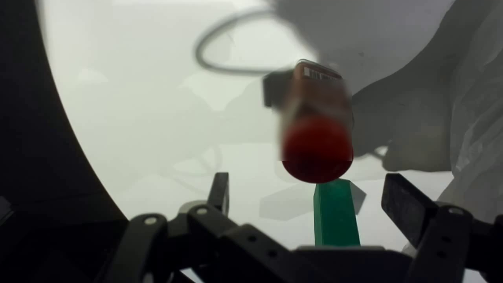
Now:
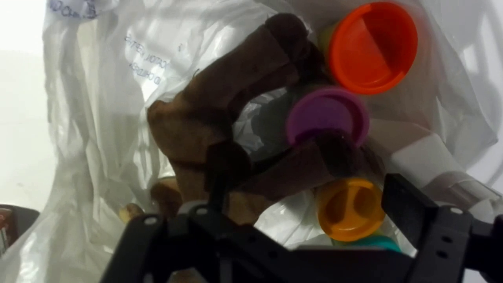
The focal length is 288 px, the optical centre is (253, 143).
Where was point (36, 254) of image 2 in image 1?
out of view
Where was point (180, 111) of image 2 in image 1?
out of view
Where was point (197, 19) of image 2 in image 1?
out of view
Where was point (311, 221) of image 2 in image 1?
out of view
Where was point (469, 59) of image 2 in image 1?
out of view
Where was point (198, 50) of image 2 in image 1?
out of view
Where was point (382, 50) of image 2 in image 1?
out of view
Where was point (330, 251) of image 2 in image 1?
on the gripper
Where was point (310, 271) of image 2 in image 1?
on the gripper
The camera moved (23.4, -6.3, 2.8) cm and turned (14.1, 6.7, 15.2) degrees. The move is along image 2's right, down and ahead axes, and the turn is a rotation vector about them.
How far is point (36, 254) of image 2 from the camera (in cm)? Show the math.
Match in image 1: out of view, so can't triangulate
Estimated depth ≈ 14.6 cm
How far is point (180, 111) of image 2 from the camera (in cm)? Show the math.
Match in image 1: out of view, so can't triangulate
Estimated depth ≈ 18.2 cm
